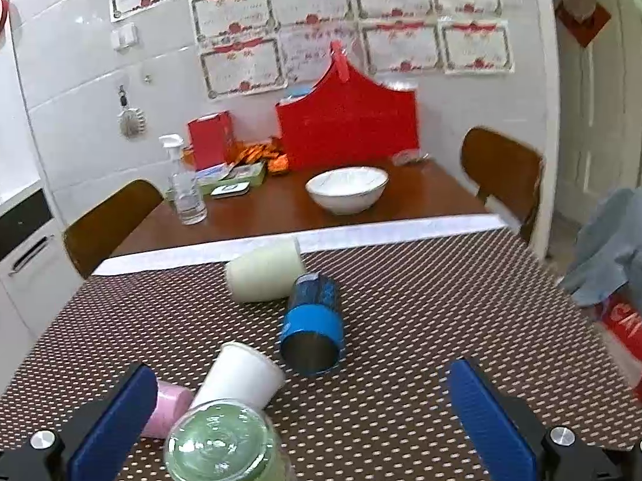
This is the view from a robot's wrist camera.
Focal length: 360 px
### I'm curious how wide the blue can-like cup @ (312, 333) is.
approximately 61 mm

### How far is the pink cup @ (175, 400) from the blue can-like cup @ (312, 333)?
approximately 151 mm

